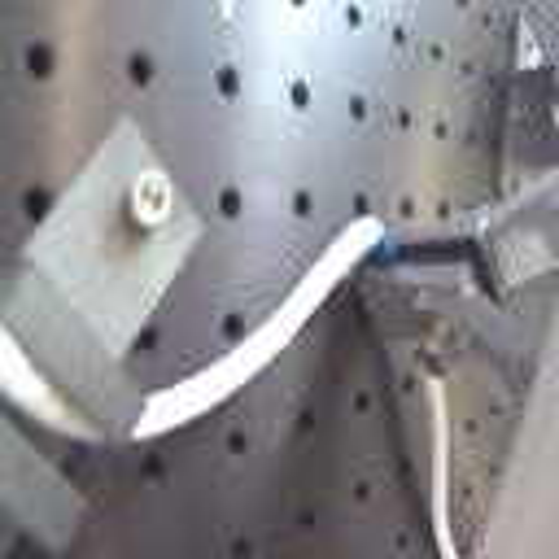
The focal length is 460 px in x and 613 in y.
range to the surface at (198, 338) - 0.112 metres
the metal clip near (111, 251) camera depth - 0.094 metres
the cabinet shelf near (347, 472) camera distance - Not in this picture
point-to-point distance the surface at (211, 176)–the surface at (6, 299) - 0.061 metres
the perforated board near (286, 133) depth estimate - 0.126 metres
